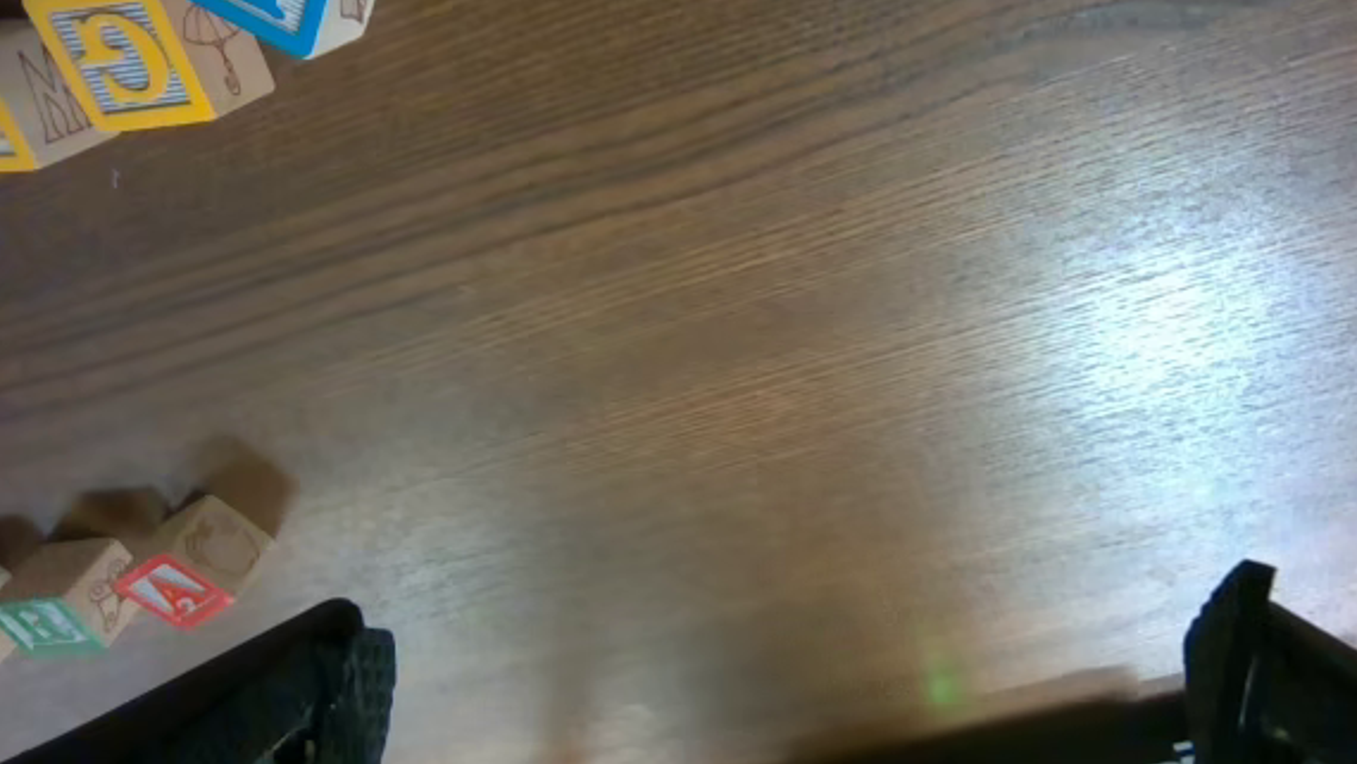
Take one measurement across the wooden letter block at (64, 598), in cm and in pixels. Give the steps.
Actual span ≈ 4.2 cm
Edge pixels: (58, 543), (70, 654)
Apparent span = √((70 − 58)² + (654 − 543)²) = 112 px
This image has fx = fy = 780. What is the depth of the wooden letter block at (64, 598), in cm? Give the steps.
Depth = focal length × actual span / apparent span = 780 × 4.2 / 112 = 29.2 cm
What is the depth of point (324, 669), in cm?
8.0
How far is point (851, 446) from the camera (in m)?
0.28
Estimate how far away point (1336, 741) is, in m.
0.07
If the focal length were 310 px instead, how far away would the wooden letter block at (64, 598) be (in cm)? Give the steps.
Depth = focal length × actual span / apparent span = 310 × 4.2 / 112 = 11.6 cm
